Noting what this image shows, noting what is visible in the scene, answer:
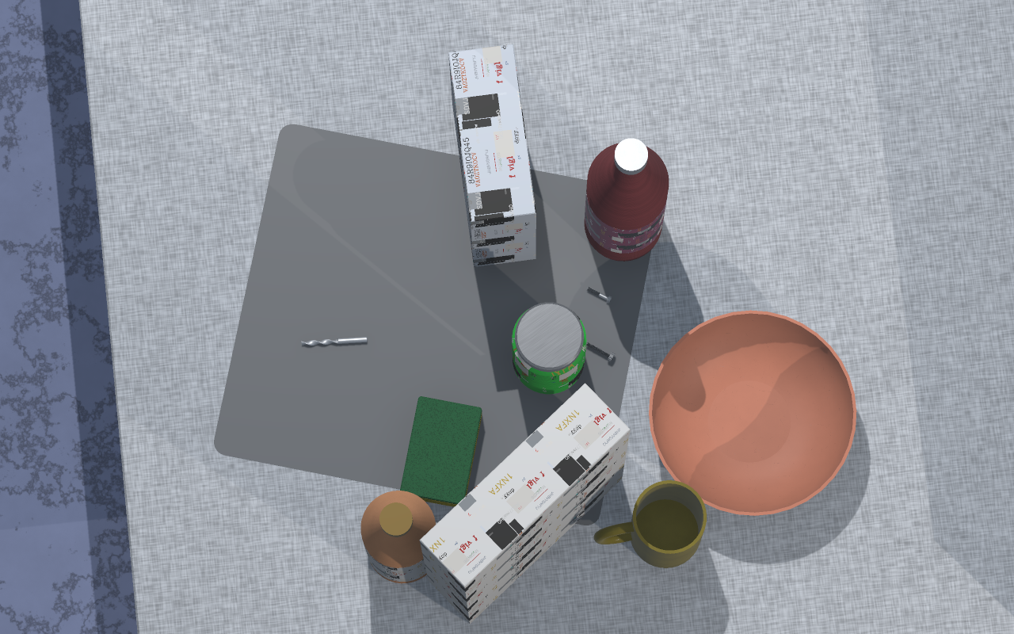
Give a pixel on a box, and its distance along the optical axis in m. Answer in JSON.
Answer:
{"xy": [526, 503], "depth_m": 3.437}

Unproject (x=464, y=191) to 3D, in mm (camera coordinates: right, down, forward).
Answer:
(-41, -120, 3741)

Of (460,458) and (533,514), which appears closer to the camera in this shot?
(533,514)

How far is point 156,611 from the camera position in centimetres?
373.5

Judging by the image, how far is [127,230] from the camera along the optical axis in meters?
3.802

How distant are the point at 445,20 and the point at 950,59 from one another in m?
0.496

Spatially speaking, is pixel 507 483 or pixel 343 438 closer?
pixel 507 483

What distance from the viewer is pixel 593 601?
147.02 inches

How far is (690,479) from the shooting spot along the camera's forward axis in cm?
372.6

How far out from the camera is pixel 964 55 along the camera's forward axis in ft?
12.564

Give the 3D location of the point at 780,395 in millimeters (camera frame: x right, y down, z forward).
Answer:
(264, 75, 3766)

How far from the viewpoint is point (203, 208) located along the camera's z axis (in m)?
3.806

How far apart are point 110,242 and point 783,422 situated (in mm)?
675

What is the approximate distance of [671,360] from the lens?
3.730m

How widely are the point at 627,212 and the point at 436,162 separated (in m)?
0.284

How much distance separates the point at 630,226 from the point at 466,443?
0.276 meters

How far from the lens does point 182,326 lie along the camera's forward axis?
378.5 cm
